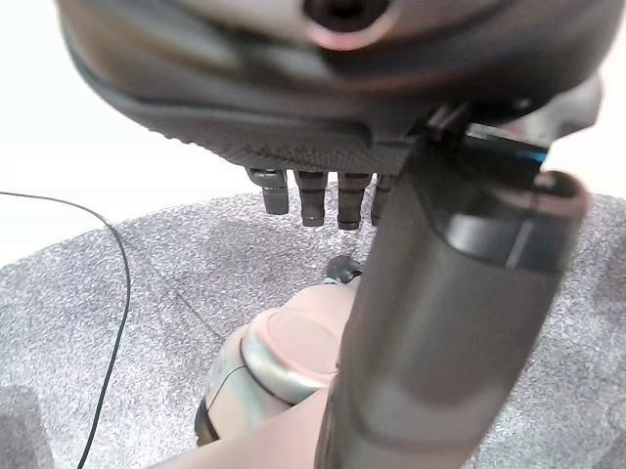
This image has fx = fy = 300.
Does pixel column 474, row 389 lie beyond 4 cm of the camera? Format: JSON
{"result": true}
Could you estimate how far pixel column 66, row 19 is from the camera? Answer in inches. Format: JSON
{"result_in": 2}
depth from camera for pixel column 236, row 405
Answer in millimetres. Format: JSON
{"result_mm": 183}
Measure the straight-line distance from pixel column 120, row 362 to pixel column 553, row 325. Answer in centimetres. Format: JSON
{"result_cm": 78}
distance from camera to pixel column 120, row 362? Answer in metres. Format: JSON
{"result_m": 0.55}
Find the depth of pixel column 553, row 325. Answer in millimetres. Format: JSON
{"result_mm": 529}
